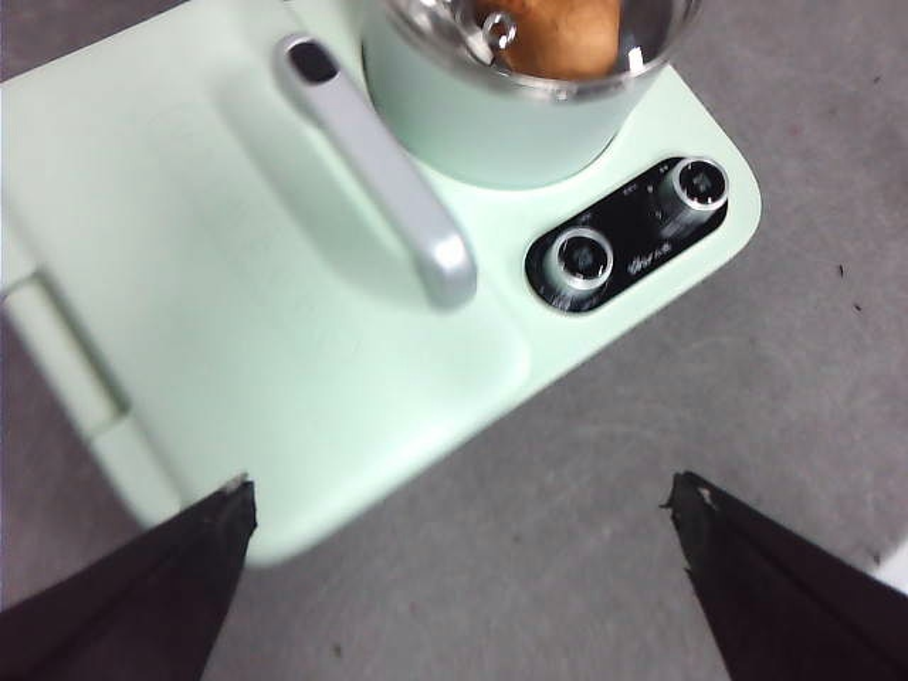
The distance between the lens and the potato is 29.3 cm.
The sideways correction needed to align the end effector with the potato is 4.4 cm right.
